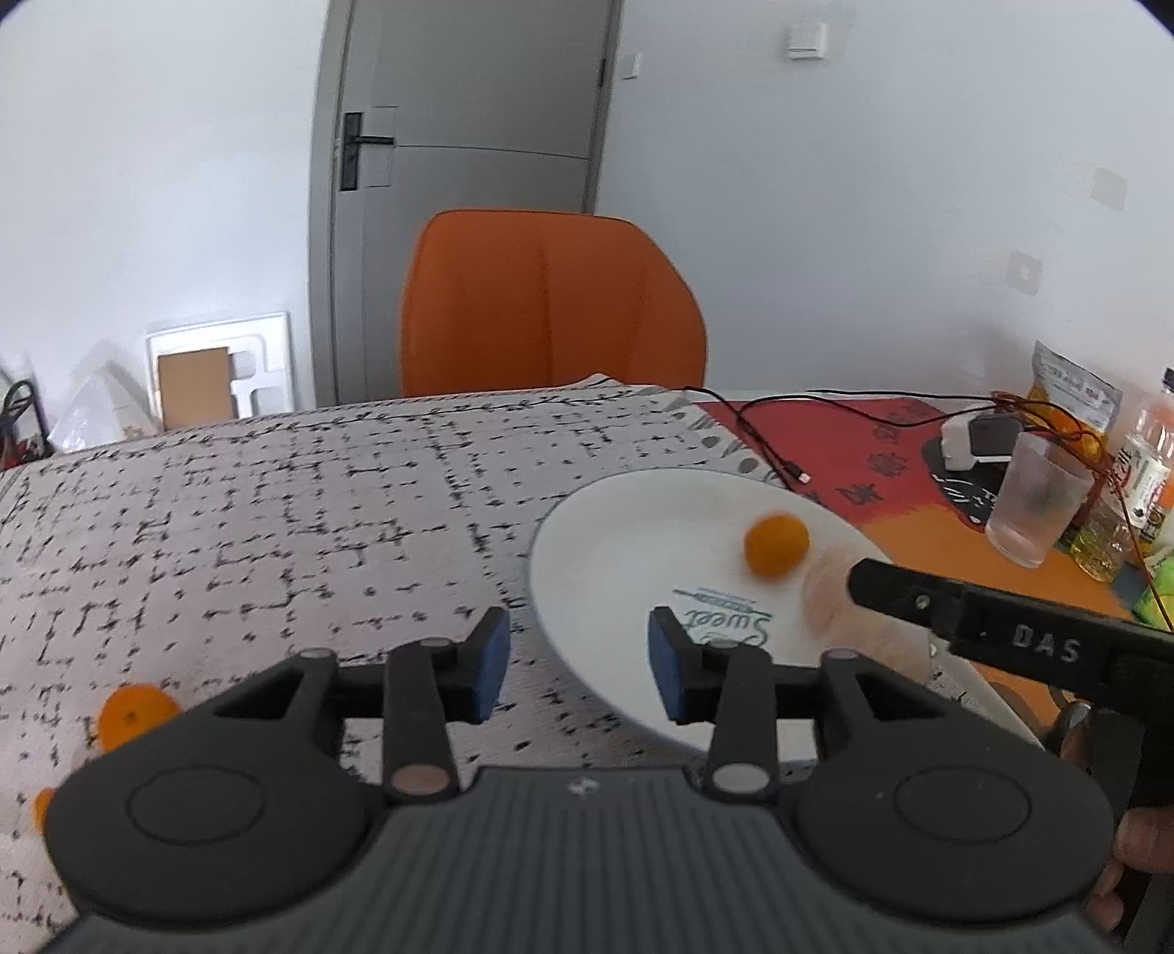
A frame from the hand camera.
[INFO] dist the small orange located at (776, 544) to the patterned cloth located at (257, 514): 313 mm
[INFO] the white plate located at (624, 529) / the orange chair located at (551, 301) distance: 553 mm
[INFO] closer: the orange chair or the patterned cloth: the patterned cloth
